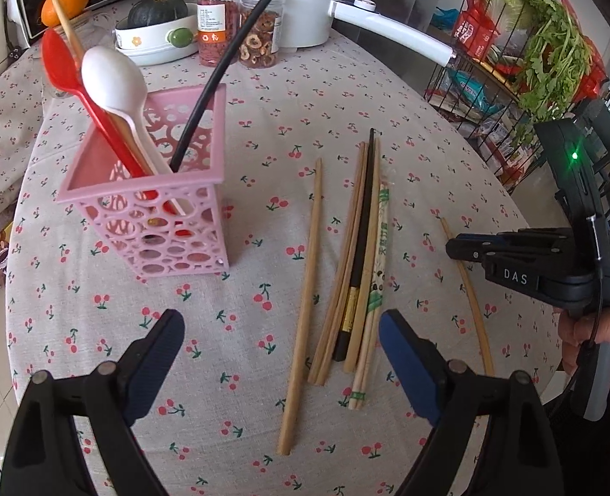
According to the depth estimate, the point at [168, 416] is 12.3 centimeters from the camera.
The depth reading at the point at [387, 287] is 19.3 centimeters.
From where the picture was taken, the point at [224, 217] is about 19.3 centimeters away.
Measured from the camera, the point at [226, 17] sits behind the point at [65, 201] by 15.8 centimeters.
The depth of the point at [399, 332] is 9.4 centimeters.
